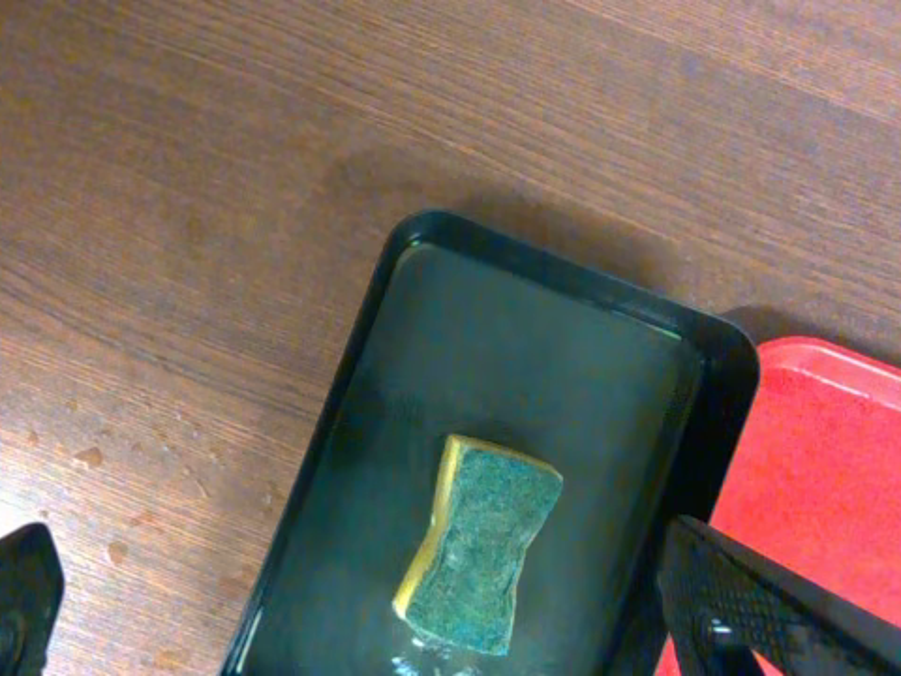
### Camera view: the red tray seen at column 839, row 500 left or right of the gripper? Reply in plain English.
I'm going with right.

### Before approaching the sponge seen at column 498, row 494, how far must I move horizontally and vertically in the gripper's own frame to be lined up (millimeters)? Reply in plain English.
In the end effector's frame, pointing the fingers straight at the sponge seen at column 498, row 494 calls for a shift of 65 millimetres to the right and 126 millimetres down.

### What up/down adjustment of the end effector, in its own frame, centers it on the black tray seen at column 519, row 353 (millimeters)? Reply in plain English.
Shift 77 millimetres down.

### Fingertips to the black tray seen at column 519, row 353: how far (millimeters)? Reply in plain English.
It measures 244 millimetres.

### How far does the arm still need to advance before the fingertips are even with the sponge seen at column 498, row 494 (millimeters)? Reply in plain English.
Still 162 millimetres.

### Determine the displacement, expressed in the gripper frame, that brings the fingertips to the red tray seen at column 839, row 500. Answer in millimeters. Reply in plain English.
The gripper should go 255 millimetres to the right, 147 millimetres down and 182 millimetres forward.

